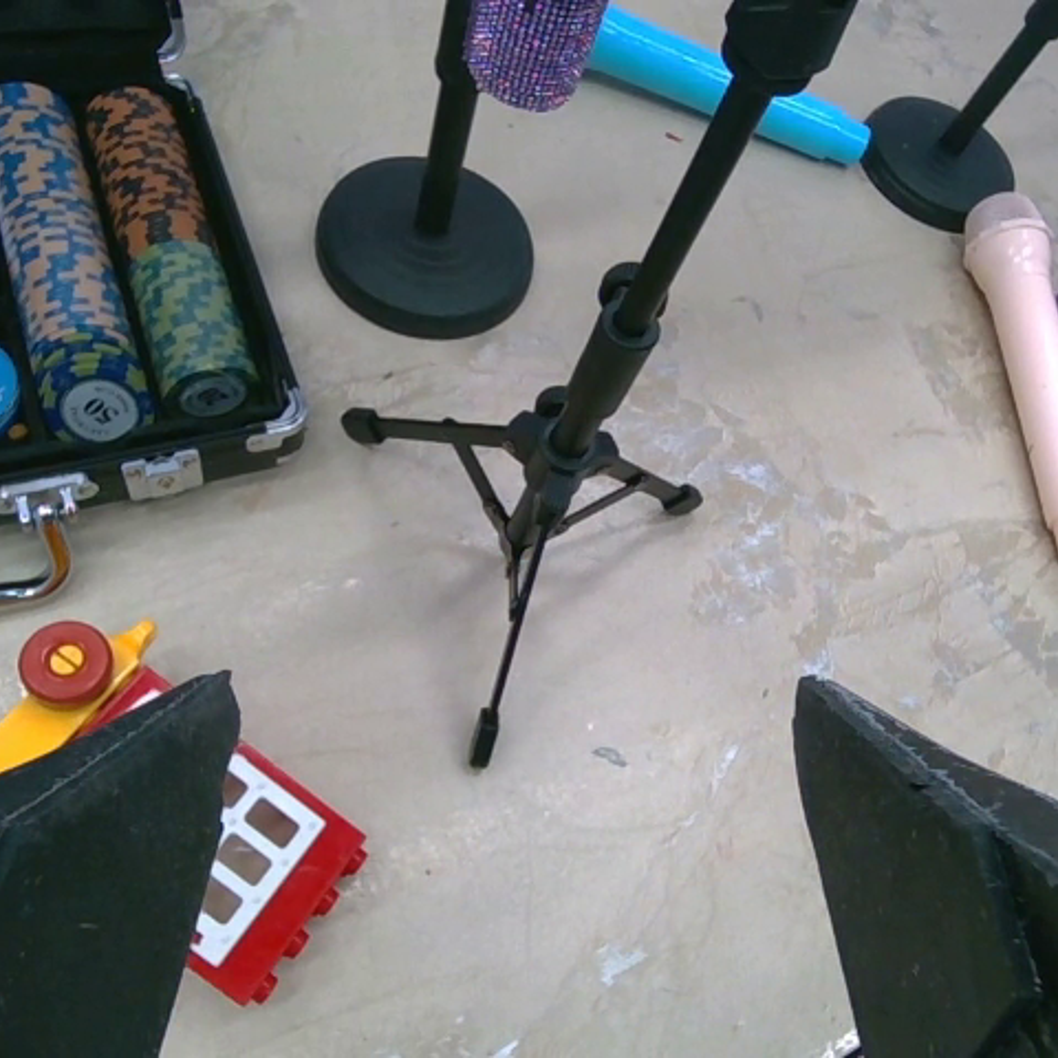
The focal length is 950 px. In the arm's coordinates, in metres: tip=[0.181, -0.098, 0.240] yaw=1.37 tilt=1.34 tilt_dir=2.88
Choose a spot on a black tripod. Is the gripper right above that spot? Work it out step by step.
Black tripod: pixel (774, 54)
Where the gripper would land: (383, 893)
Gap right in the picture ≈ 0.046 m
Gap up in the picture ≈ 0.132 m
Picture right, in the arm's axes = (cos(yaw), sin(yaw)) = (cos(1.37), sin(1.37)) = (0.199, 0.980)
Picture up, in the arm's axes = (-sin(yaw), cos(yaw)) = (-0.980, 0.199)
Move = gap right × picture right + gap up × picture up = 0.046 × (0.199, 0.980) + 0.132 × (-0.980, 0.199) = (-0.120, 0.071) m
Target = tip + move = (0.181, -0.098) + (-0.120, 0.071) = (0.061, -0.027) m
Length of the move = √((-0.120)² + 0.071²) = 0.139 m
Lined up (within 0.02 m)? 0.139 ≥ 0.02, so no
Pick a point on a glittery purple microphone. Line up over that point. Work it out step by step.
Glittery purple microphone: pixel (514, 49)
Where the gripper would land: (383, 893)
Gap right in the picture ≈ 0.003 m
Gap up in the picture ≈ 0.212 m
Picture right, in the arm's axes = (cos(yaw), sin(yaw)) = (cos(1.37), sin(1.37)) = (0.199, 0.980)
Picture up, in the arm's axes = (-sin(yaw), cos(yaw)) = (-0.980, 0.199)
Move = gap right × picture right + gap up × picture up = 0.003 × (0.199, 0.980) + 0.212 × (-0.980, 0.199) = (-0.207, 0.045) m
Target = tip + move = (0.181, -0.098) + (-0.207, 0.045) = (-0.026, -0.053) m
Length of the move = √((-0.207)² + 0.045²) = 0.212 m
Already lined up (within 0.02 m)? 0.212 ≥ 0.02, so no
